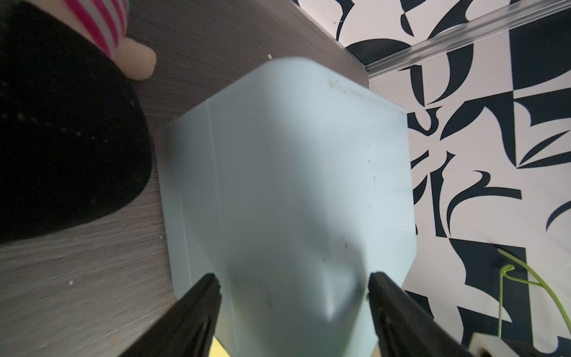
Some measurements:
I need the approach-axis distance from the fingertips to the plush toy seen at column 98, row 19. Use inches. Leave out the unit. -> 2.7
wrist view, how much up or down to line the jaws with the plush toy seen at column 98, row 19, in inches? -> 4.3 up
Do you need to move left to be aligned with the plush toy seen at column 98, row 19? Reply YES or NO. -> YES
